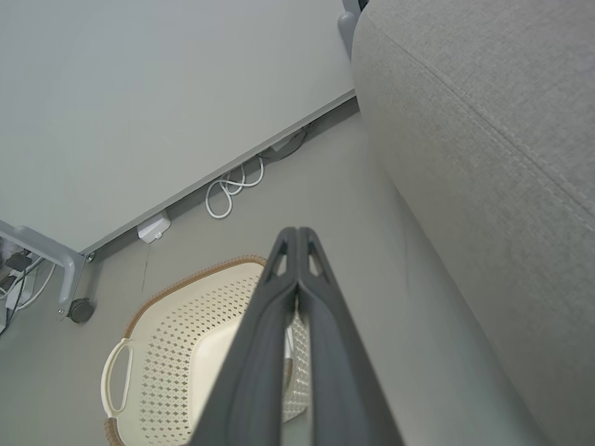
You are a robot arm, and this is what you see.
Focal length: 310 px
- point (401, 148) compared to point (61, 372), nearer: Point (401, 148)
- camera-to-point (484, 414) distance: 35.9 centimetres
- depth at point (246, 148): 76.6 centimetres
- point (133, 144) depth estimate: 68.6 centimetres
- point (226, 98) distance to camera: 66.3 centimetres
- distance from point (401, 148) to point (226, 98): 48.2 centimetres
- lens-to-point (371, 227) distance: 58.2 centimetres
